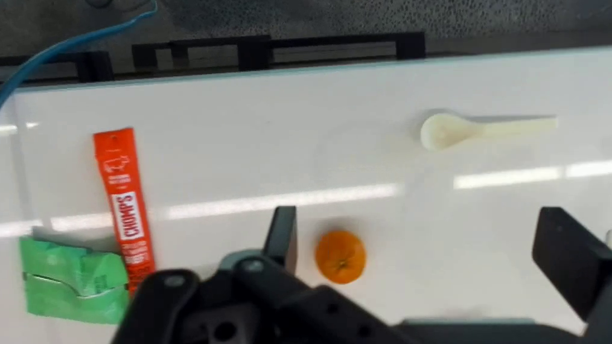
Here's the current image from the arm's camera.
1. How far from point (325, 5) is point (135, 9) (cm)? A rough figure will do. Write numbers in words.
Fifty centimetres
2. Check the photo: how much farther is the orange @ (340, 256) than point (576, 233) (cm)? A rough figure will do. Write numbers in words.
Thirty-one centimetres
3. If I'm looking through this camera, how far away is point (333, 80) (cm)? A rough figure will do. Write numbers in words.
Forty centimetres
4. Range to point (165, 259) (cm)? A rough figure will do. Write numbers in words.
Forty-five centimetres
